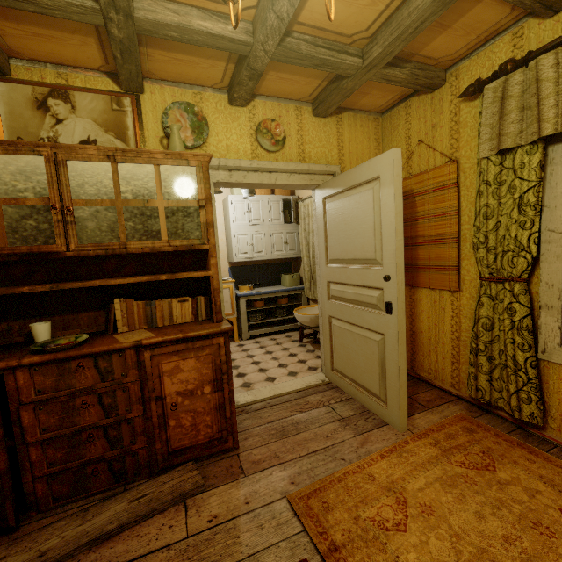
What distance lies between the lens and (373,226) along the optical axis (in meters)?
2.20

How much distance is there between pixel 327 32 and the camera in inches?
75.5

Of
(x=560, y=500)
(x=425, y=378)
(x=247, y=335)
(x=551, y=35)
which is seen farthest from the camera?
(x=247, y=335)

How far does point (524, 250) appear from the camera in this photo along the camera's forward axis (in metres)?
1.93

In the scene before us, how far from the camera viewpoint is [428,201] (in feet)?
8.75

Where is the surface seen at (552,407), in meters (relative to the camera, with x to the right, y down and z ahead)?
(1.90, 0.89, 1.96)

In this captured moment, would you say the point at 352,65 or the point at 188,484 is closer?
the point at 188,484

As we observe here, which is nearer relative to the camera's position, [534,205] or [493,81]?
[534,205]

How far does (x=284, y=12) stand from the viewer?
1585mm

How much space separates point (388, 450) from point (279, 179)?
2.42m

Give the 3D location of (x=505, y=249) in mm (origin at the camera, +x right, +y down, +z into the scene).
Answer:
(1619, -225, 2027)

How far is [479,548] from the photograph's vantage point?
1.32m

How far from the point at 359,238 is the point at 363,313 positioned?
640 millimetres

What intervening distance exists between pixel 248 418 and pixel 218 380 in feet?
2.35

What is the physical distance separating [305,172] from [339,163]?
17.9 inches

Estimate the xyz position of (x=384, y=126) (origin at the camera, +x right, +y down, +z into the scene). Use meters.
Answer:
(1.15, -1.71, 3.13)

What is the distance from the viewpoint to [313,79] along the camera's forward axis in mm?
2430

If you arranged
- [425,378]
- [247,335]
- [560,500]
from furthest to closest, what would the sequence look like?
[247,335] > [425,378] > [560,500]

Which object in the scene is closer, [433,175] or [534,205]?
[534,205]

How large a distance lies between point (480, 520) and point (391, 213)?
1826 mm

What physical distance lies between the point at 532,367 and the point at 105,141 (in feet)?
11.7

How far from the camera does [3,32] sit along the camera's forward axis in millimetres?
1740

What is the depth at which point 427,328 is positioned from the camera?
2865mm
